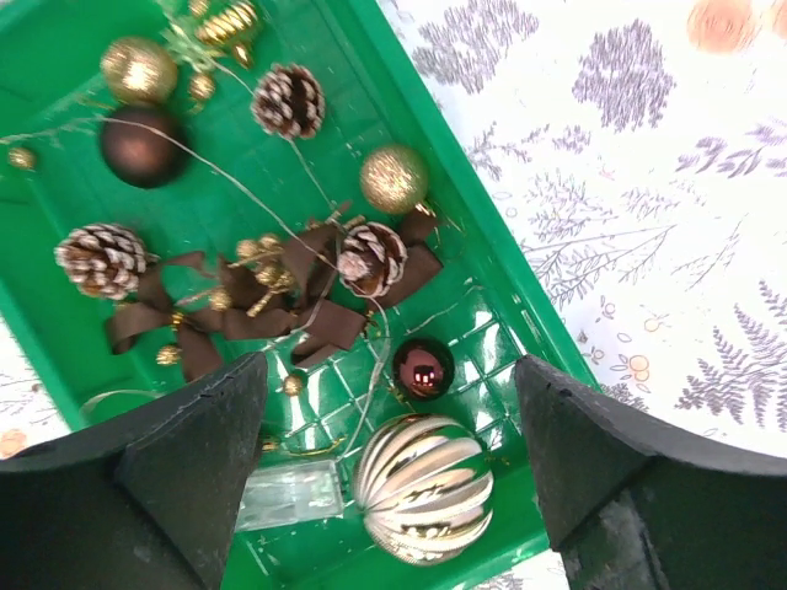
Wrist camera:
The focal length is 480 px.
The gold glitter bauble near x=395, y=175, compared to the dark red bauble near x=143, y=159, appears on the right side in the image.
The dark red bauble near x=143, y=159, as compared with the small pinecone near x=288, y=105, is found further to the left in the image.
